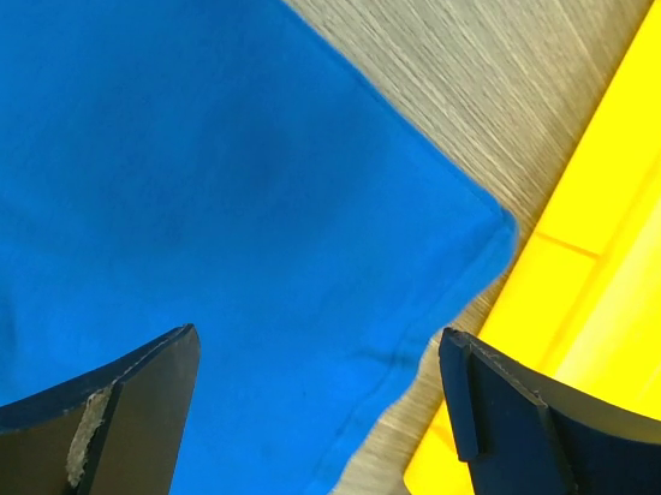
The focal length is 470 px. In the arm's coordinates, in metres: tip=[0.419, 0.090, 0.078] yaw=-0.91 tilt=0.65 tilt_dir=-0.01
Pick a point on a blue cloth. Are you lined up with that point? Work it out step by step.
Blue cloth: at (167, 161)
Where the gripper would land if it went straight down: (259, 277)
Offset right in the image: about -0.032 m
Offset up in the image: about 0.050 m
Image right, in the arm's axes = (cos(yaw), sin(yaw)) = (cos(-0.91), sin(-0.91)) = (0.614, -0.790)
Image up, in the arm's axes = (-sin(yaw), cos(yaw)) = (0.790, 0.614)
Move = offset right * image right + offset up * image up = -0.032 * (0.614, -0.790) + 0.050 * (0.790, 0.614) = (0.020, 0.056) m
New position = tip + move = (0.419, 0.090) + (0.020, 0.056) = (0.439, 0.146) m
Length of the move = sqrt(0.020^2 + 0.056^2) = 0.059 m
Lined up (within 0.02 m)? 0.059 >= 0.02, so no
